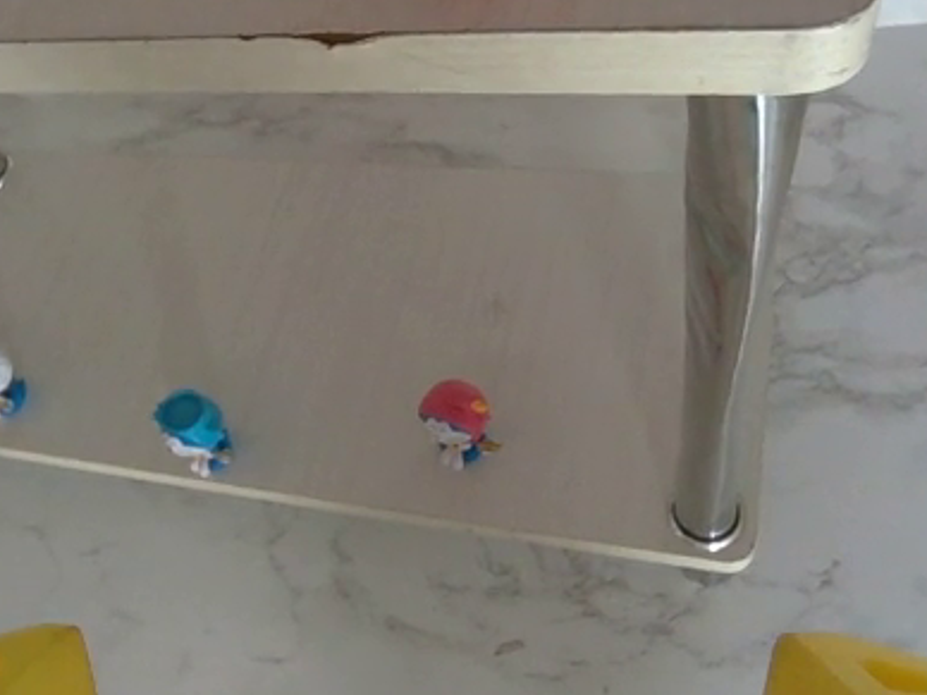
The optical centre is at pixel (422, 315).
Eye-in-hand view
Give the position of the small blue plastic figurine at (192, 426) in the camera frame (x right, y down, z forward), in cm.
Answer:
-10.4, 5.0, 42.3
